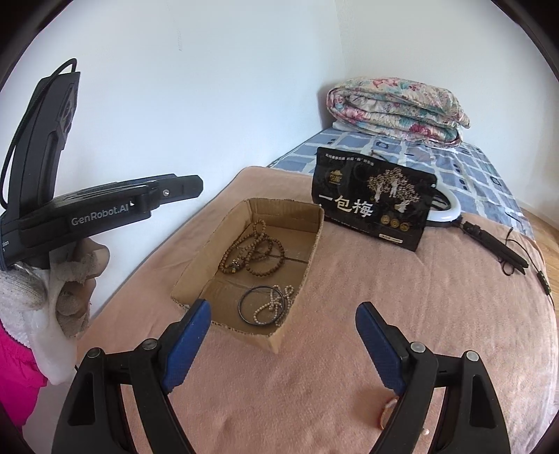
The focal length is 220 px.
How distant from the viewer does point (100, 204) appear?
0.08 m

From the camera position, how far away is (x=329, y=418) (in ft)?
0.61

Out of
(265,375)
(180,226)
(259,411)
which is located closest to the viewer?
(259,411)

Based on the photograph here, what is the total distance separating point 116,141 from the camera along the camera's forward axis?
0.30 m

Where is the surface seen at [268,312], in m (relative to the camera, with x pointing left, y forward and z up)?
(0.018, 0.301, -0.102)

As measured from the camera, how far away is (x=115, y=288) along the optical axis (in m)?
0.38

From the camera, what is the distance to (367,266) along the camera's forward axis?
0.35 m

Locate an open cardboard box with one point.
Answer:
[312,243]

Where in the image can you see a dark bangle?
(246, 309)

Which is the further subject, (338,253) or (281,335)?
(338,253)

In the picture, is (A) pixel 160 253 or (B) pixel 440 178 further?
(B) pixel 440 178

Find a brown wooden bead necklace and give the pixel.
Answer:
[254,252]

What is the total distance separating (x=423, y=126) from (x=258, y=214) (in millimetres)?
946

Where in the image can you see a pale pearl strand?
[276, 302]

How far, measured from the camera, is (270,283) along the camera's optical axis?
34.4 cm

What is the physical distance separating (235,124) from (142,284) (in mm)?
499

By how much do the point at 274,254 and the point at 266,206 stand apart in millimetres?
104

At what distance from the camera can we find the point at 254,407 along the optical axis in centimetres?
20.8

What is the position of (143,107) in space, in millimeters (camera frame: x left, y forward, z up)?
(287, 315, 282)

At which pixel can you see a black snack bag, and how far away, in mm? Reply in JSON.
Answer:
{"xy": [374, 200], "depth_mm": 364}

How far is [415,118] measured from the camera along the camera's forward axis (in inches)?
29.99

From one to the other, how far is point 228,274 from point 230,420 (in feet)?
0.79
